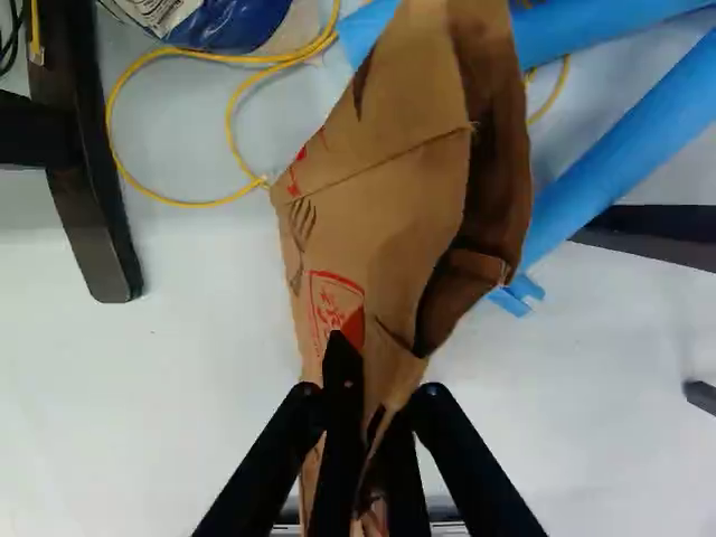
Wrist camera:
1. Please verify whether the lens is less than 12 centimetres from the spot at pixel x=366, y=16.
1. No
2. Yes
1
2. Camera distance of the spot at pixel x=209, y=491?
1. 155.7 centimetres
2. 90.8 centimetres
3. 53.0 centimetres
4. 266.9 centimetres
3
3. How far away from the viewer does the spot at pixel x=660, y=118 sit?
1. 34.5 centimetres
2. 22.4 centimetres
2
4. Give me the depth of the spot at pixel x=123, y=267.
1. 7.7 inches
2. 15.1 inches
2
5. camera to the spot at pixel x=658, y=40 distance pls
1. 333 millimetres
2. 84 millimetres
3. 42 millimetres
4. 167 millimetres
1
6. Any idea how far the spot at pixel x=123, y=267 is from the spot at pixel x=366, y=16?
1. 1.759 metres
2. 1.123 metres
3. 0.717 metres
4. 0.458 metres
4
